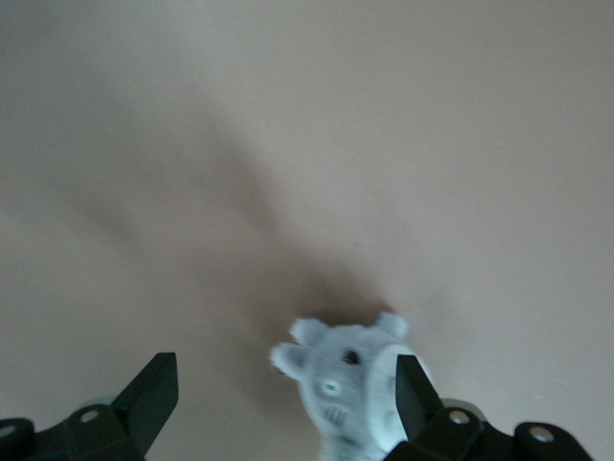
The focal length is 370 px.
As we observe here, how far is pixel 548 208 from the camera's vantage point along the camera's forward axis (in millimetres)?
284

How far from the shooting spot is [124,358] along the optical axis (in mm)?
256

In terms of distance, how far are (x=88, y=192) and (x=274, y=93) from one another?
0.420 feet

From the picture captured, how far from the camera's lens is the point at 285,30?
0.719 feet

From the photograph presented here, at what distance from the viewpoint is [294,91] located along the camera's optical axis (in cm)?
22.9

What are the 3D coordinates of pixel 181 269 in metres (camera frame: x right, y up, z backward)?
(-0.085, -0.023, -0.246)

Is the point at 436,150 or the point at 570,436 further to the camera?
the point at 436,150

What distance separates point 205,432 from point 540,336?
0.287 meters

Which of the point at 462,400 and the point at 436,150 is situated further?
the point at 462,400

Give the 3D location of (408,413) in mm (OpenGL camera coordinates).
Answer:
(35, -64, -131)

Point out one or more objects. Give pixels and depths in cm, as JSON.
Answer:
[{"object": "toy", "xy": [350, 394], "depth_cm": 20.0}]

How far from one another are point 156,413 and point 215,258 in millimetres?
127

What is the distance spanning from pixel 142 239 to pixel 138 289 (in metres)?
0.035

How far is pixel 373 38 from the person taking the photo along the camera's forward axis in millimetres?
229

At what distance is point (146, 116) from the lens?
0.716 feet

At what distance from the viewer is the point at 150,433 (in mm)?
126

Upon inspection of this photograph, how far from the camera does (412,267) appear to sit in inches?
10.89

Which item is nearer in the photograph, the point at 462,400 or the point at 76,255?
the point at 76,255
